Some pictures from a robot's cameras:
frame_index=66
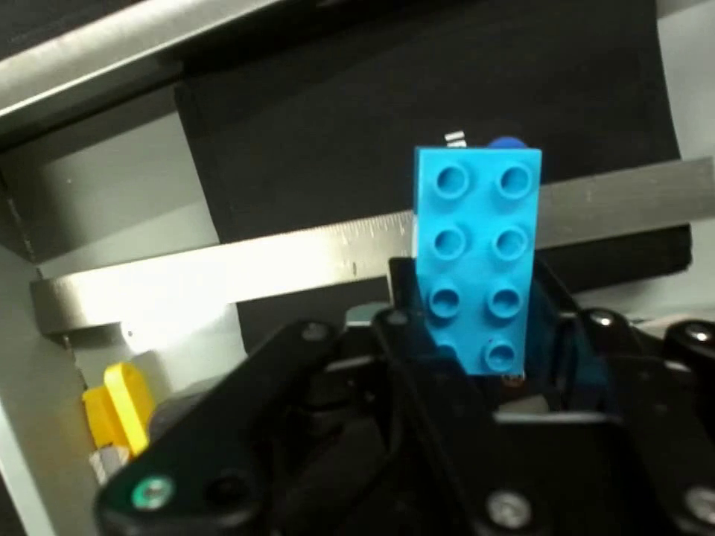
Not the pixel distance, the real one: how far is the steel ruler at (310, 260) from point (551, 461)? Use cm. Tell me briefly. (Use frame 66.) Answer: Straight line: 18.6 centimeters.
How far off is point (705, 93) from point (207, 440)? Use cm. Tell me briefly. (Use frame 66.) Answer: It comes to 27.6 centimeters.
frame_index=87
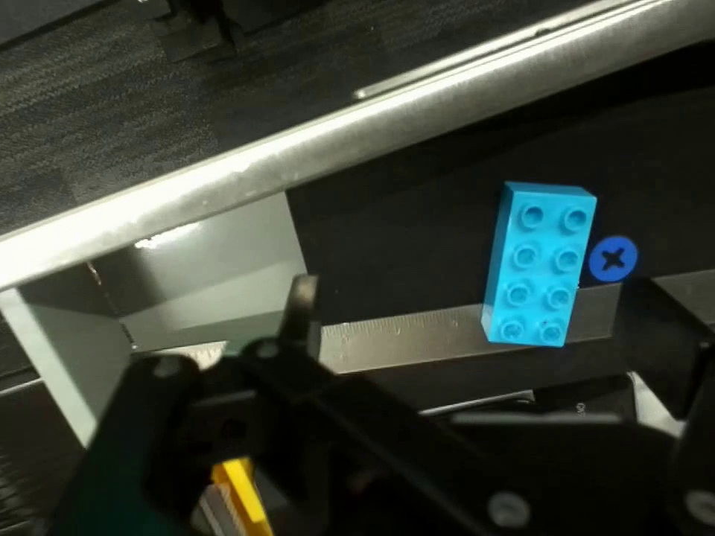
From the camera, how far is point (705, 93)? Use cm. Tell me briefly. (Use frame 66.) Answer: The depth is 25.6 centimeters.
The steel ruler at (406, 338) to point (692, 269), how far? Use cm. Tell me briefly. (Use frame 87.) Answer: Roughly 13.9 centimeters in a straight line.
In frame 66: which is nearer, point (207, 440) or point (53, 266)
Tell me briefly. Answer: Going with point (207, 440).
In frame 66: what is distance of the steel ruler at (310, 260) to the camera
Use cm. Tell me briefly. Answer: Roughly 26.1 centimeters.
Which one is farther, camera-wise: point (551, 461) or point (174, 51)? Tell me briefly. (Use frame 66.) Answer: Point (174, 51), it's more distant.
